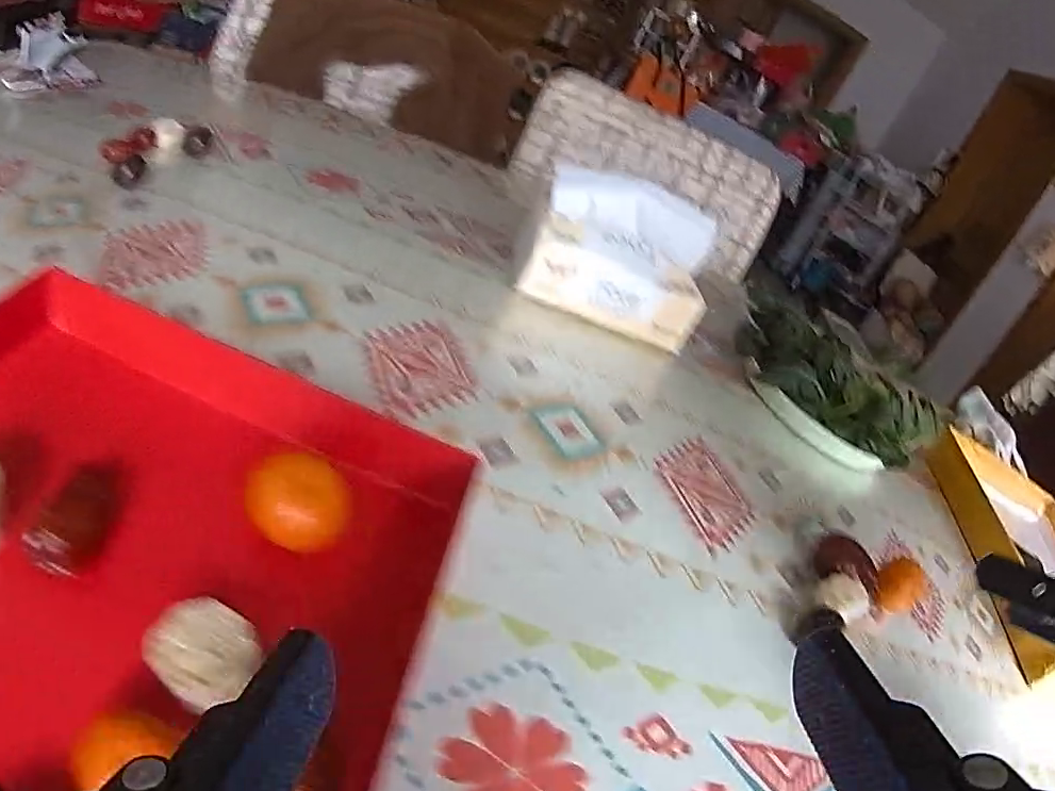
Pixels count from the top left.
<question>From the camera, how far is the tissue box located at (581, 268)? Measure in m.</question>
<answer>0.453 m.</answer>
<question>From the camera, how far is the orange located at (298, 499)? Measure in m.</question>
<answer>0.217 m.</answer>
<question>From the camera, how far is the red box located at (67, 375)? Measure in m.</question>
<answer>0.230 m.</answer>
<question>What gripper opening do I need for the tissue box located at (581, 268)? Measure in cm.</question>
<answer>6.3 cm.</answer>
